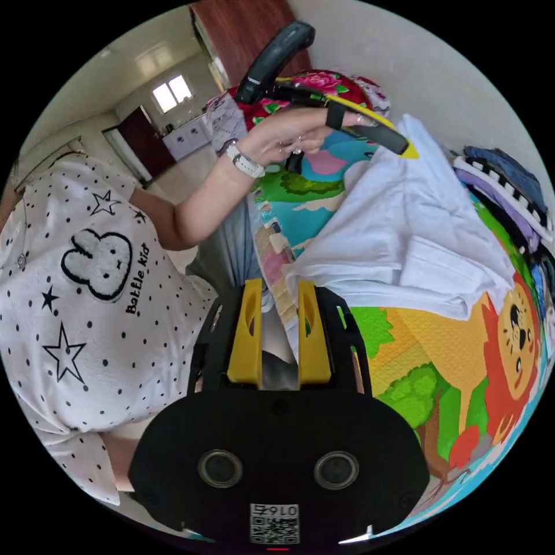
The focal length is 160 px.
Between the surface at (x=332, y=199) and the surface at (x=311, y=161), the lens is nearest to the surface at (x=332, y=199).
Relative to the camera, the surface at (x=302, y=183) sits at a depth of 279 millimeters.
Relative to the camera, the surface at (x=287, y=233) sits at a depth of 238 millimeters.
